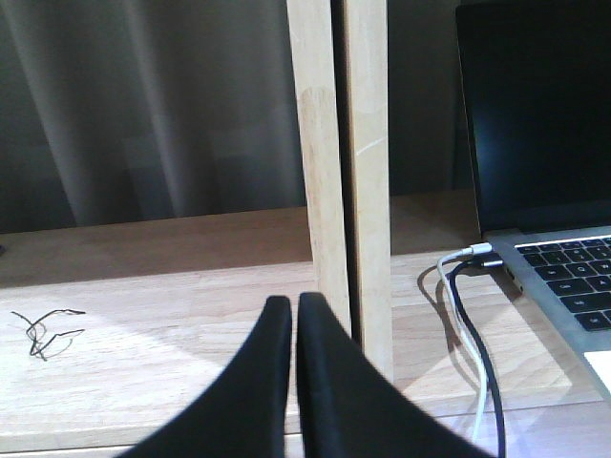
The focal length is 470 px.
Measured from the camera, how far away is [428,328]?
1.168ft

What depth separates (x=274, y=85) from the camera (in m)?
0.60

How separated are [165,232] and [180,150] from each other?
0.13 meters

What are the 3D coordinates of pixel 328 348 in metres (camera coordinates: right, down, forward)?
(0.007, 0.026, 0.089)

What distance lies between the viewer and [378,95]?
0.22 metres

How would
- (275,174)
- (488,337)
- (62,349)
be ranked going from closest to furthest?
(488,337)
(62,349)
(275,174)

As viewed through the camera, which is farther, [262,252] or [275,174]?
[275,174]

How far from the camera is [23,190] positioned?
651mm

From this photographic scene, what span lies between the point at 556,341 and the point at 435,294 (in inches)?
3.58

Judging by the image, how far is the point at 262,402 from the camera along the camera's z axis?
0.237 feet

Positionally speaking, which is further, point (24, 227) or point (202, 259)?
point (24, 227)

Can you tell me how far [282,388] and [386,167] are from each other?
6.76 inches

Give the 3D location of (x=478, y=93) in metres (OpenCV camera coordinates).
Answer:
(0.173, -0.108, 0.447)

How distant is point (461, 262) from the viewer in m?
0.41

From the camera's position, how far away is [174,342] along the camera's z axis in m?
0.37

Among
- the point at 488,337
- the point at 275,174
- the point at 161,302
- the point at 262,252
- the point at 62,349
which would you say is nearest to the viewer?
the point at 488,337

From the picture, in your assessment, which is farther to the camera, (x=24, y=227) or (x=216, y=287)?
(x=24, y=227)

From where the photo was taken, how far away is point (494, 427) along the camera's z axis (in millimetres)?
300

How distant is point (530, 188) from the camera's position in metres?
0.45

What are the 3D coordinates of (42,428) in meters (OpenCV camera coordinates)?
(-0.163, 0.143, 0.311)

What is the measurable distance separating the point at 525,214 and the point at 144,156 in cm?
45.6

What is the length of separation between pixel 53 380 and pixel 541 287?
36.9cm

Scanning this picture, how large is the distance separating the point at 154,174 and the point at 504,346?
474 mm
